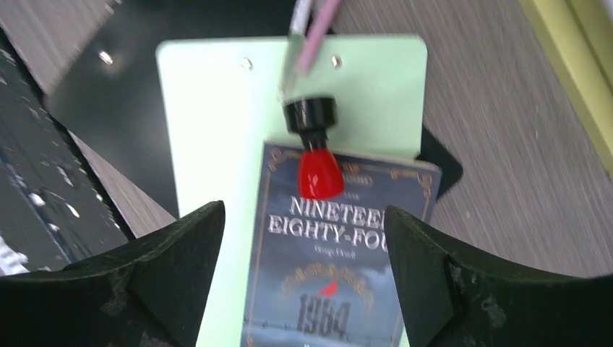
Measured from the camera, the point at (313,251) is 27 centimeters away.
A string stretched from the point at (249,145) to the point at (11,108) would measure 21 centimeters.
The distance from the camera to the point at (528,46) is 26 centimeters.
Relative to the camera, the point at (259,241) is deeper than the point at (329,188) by 4 centimeters.
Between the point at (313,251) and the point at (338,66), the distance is 16 centimeters.
